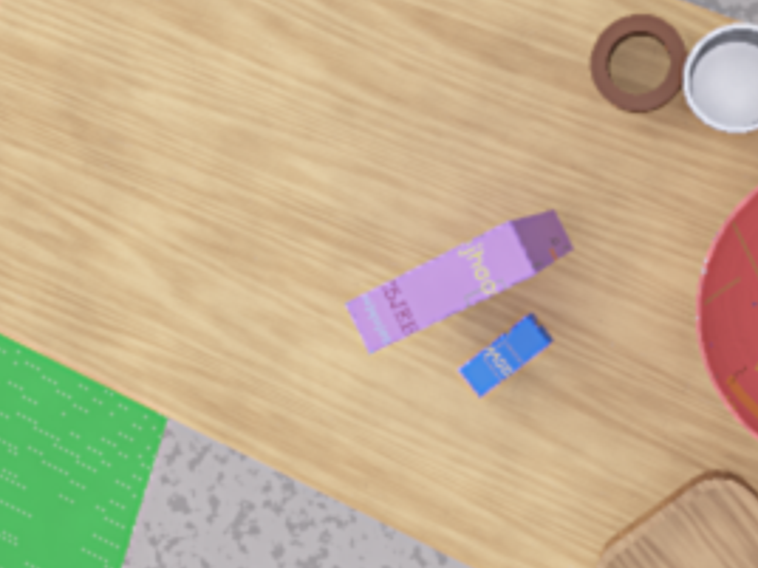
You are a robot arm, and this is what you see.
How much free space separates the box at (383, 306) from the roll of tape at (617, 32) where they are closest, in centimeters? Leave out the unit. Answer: 6.4
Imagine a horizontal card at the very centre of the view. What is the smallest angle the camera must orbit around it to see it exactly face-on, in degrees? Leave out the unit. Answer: 20
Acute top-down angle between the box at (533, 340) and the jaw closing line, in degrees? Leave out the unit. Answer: 39
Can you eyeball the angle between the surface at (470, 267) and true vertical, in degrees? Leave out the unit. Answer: 90
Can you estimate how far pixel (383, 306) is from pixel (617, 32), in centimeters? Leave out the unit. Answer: 19.5
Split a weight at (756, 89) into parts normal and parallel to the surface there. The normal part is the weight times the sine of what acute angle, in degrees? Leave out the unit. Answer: 90
